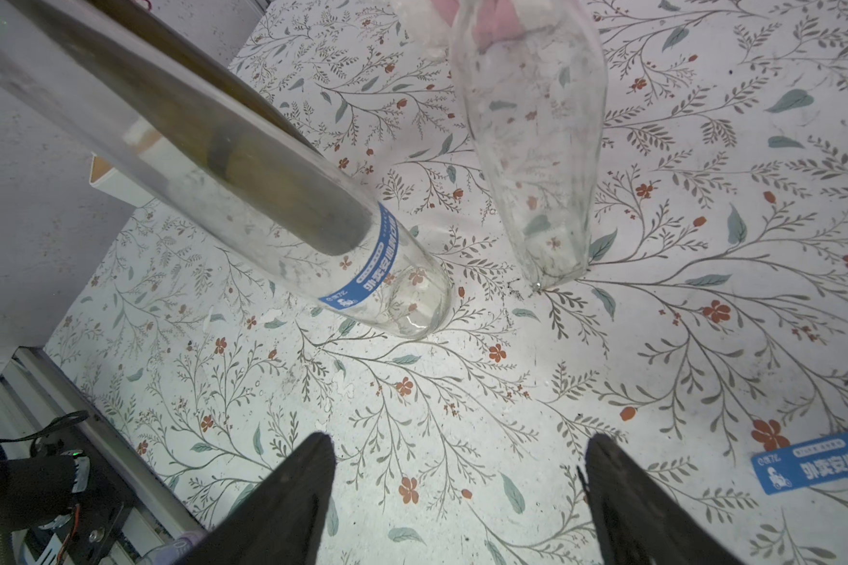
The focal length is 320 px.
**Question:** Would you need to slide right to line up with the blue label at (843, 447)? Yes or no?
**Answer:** Yes

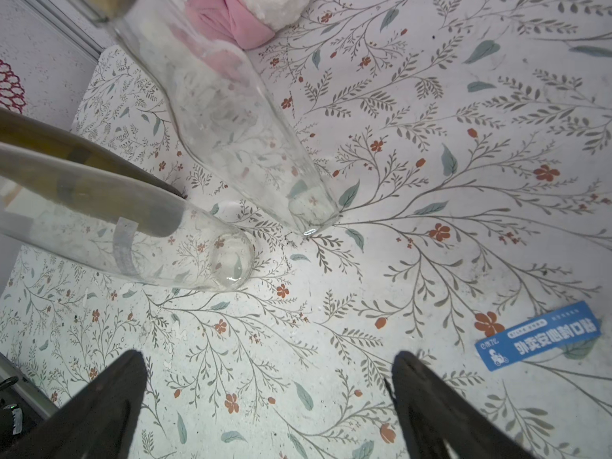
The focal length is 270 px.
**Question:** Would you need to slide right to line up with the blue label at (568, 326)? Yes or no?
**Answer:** Yes

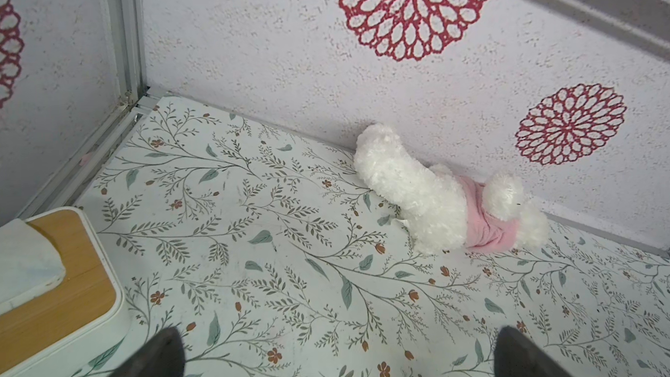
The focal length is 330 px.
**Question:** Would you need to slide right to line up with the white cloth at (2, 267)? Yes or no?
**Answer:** No

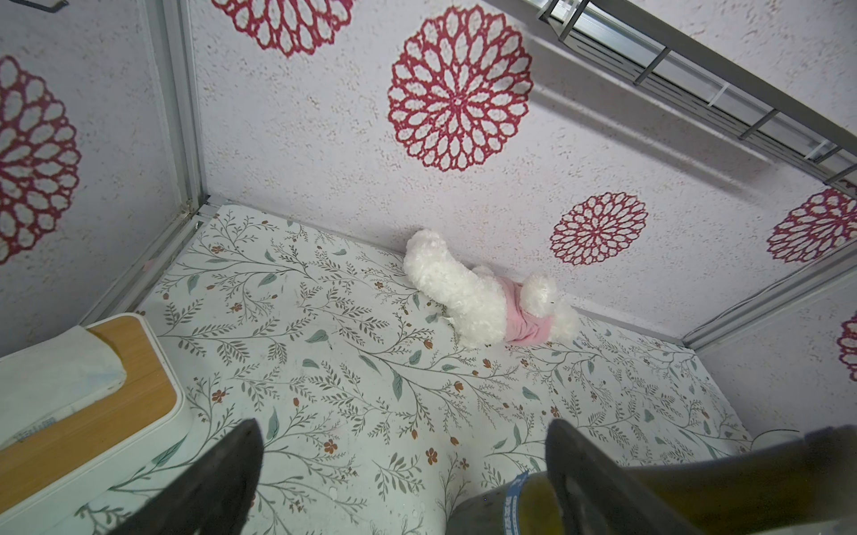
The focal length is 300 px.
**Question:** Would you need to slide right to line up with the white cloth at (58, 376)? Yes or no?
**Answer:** No

